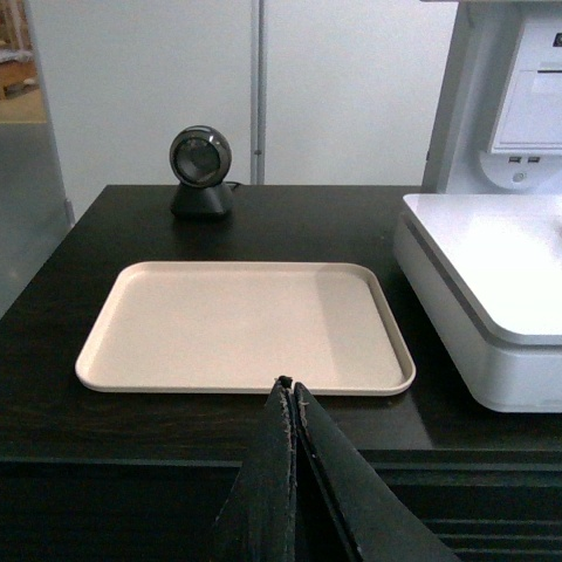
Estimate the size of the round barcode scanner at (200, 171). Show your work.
Actual span ≈ 13.6 cm
Edges: (200, 125), (202, 219)
Apparent span = sqrt((202 - 200)^2 + (219 - 125)^2) = 94 px
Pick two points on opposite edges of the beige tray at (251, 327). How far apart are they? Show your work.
Actual span ≈ 30.3 cm
Edges: (94, 325), (397, 330)
Apparent span = sqrt((397 - 94)^2 + (330 - 325)^2) = 303 px
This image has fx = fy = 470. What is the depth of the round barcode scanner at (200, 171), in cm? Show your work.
Depth = focal length * actual span / apparent span = 470 * 13.6 / 94 = 68.0 cm
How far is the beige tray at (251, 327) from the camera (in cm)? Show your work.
Depth = focal length * actual span / apparent span = 470 * 30.3 / 303 = 47.0 cm
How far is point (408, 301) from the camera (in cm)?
52.5
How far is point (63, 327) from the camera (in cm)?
49.6
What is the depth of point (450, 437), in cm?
36.5
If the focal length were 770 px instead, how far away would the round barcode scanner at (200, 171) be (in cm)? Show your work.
Depth = focal length * actual span / apparent span = 770 * 13.6 / 94 = 111.4 cm
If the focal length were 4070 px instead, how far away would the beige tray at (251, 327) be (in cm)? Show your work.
Depth = focal length * actual span / apparent span = 4070 * 30.3 / 303 = 407.0 cm
